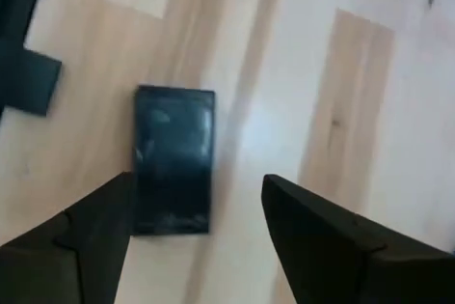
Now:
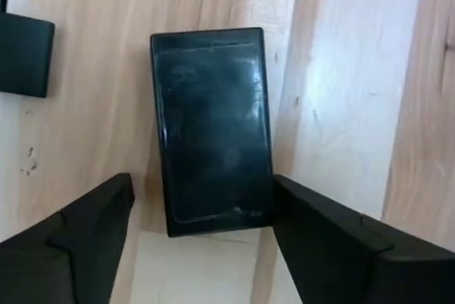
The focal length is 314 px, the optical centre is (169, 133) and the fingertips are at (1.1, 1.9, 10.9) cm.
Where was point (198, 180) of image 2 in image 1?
[157, 194]
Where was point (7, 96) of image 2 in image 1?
[12, 109]
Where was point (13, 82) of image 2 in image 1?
[23, 101]
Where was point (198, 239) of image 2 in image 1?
[149, 241]
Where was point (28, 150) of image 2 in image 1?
[23, 155]
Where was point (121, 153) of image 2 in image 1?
[100, 168]
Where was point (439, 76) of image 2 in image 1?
[328, 142]
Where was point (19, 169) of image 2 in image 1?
[13, 170]
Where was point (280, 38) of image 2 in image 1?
[226, 99]
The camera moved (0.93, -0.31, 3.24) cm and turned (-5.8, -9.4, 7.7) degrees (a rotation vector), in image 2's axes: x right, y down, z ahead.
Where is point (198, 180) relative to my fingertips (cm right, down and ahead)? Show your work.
Match in image 1: (157, 194)
Lens distortion: small
With the camera's turn undone = (157, 194) rotated by (5.8, 9.4, -7.7) degrees = (215, 160)
Parallax in y = 160 - 180 = -20 px
Pixels from centre = 160 - 133 = 27 px
Depth = (focal length × move down - pixels from centre × move ahead) / parallax = (314 × (-0.31) - 27 × 3.24) / (-20) = (-97.34 - 87.48) / (-20) = -184.82 / (-20) = 9.2 cm
Right of the camera = (x - centre x) × depth / focal length = (198 - 169) × 9.2 / 314 = 0.8 cm
Down from the camera = (y - centre y) × depth / focal length = (180 - 133) × 9.2 / 314 = 1.4 cm
Offset = (right, down, depth) - fingertips = (0.8, 1.4, 9.2) - (1.1, 1.9, 10.9) = (-0.3, -0.5, -1.7) cm
If I closed now, would that point be between the fingertips? maybe
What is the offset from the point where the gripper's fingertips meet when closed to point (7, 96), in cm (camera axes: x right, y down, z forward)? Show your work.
Match in image 1: (12, 109)
Lens distortion: small
With the camera's turn undone = (12, 109) rotated by (5.8, 9.4, -7.7) degrees = (67, 96)
Parallax in x = 67 - 7 = 60 px
Pixels from centre = 67 - 169 = -102 px
Depth = (focal length × move right - pixels from centre × move ahead) / parallax = (314 × 0.93 - (-102) × 3.24) / 60 = (292.02 - (-330.48)) / 60 = 622.5 / 60 = 10.4 cm
Right of the camera = (x - centre x) × depth / focal length = (7 - 169) × 10.4 / 314 = -5.4 cm
Down from the camera = (y - centre y) × depth / focal length = (96 - 133) × 10.4 / 314 = -1.2 cm
Offset = (right, down, depth) - fingertips = (-5.4, -1.2, 10.4) - (1.1, 1.9, 10.9) = (-6.5, -3.1, -0.5) cm
If I closed now, would that point be between the fingertips? no
